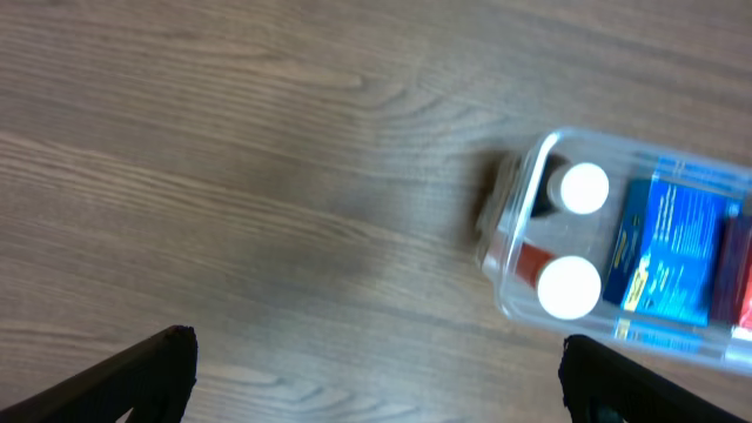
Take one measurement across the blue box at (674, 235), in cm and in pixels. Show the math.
True span ≈ 11.2 cm
Edge pixels: (655, 315), (687, 186)
Apparent span = √((687 - 655)² + (315 - 186)²) = 133 px
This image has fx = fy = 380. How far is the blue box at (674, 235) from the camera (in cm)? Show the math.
Distance from the camera = focal length × true span / apparent span = 380 × 11.2 / 133 = 32.0 cm
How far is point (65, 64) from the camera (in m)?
0.32
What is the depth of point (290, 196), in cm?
34.0
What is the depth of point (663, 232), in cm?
31.3
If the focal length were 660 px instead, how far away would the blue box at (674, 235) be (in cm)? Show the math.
Distance from the camera = focal length × true span / apparent span = 660 × 11.2 / 133 = 55.6 cm
